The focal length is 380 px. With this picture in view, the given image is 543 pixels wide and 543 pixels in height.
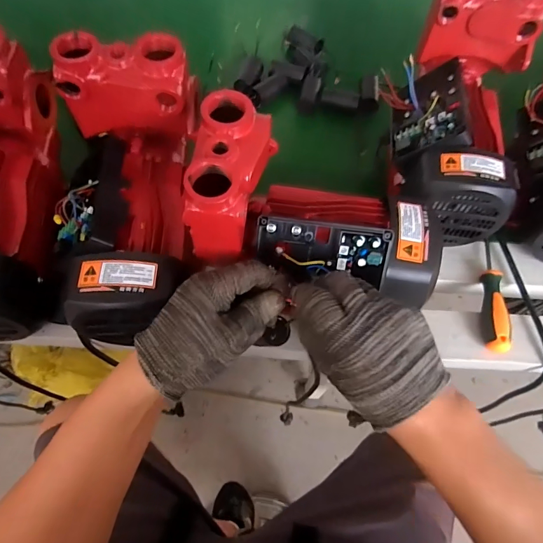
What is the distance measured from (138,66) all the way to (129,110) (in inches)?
1.52

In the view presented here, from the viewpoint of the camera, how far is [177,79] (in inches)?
13.90

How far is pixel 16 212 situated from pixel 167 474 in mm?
432

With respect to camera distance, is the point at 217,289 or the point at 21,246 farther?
the point at 21,246

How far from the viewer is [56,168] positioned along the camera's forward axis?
0.460 metres

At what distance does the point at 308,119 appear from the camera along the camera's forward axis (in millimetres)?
613

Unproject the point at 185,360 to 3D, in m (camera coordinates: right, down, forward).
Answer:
(-0.064, 0.067, 0.286)

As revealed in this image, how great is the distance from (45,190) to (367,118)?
1.479ft

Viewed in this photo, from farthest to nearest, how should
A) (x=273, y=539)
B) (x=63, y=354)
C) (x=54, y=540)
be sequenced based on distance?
(x=63, y=354)
(x=273, y=539)
(x=54, y=540)

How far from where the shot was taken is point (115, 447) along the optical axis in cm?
28.2

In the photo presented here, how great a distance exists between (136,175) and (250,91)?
0.915ft

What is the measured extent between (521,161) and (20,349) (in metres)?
1.217

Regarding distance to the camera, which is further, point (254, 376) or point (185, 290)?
point (254, 376)

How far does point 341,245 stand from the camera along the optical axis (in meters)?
0.359

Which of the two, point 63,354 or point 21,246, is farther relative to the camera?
point 63,354

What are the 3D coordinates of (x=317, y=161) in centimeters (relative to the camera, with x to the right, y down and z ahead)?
(7.7, -18.2, 64.9)

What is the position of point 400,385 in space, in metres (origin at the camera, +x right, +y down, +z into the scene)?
(0.094, 0.083, 0.275)

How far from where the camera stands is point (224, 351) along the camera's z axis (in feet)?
0.966

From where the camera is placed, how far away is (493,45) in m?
0.451

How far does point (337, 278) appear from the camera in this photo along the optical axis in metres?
0.295

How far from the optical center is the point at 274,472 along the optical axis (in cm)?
104.5

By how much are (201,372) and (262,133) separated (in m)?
0.200

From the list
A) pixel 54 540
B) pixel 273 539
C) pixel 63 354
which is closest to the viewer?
pixel 54 540
